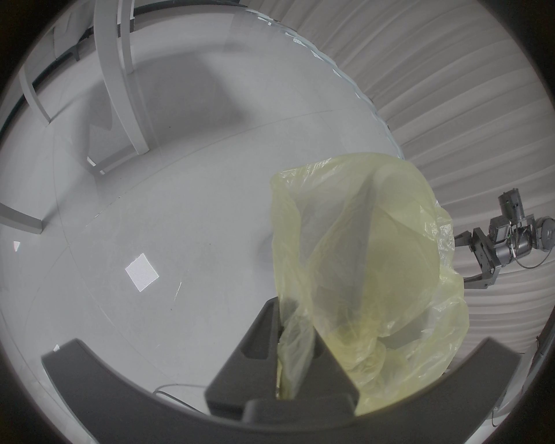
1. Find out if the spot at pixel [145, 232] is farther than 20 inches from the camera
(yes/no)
No
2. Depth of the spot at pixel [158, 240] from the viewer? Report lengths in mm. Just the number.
219
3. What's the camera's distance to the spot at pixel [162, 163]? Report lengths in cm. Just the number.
23.9
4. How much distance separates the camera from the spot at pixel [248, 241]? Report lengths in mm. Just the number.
289
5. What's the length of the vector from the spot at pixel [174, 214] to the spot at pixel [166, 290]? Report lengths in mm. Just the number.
135
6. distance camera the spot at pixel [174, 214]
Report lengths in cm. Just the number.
23.8
